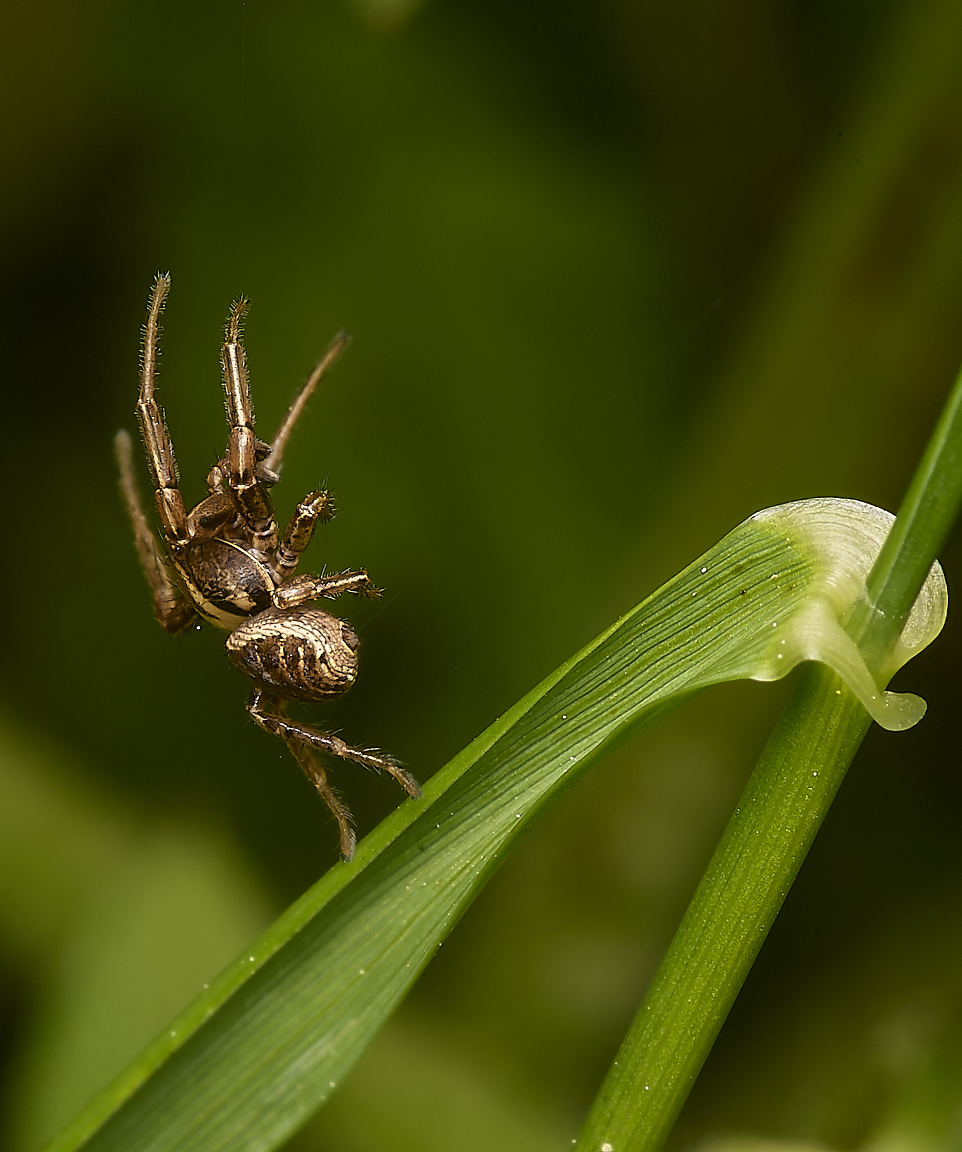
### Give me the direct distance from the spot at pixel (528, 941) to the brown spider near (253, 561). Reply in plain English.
Straight-line distance, the spot at pixel (528, 941) to the brown spider near (253, 561): 13 mm.

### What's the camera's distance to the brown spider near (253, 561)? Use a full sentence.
The depth of the brown spider near (253, 561) is 32 mm.

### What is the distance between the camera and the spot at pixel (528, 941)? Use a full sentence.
The spot at pixel (528, 941) lies at roughly 36 mm from the camera.

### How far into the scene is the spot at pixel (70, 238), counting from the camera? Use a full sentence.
The image puts the spot at pixel (70, 238) at a depth of 37 mm.

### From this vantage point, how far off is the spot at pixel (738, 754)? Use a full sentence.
The spot at pixel (738, 754) appears at a camera distance of 34 mm.

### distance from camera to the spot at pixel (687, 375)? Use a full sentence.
From where the picture was taken, the spot at pixel (687, 375) is about 36 mm away.

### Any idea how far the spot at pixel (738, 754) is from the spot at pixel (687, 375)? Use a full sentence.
The direct distance between the spot at pixel (738, 754) and the spot at pixel (687, 375) works out to 11 mm.

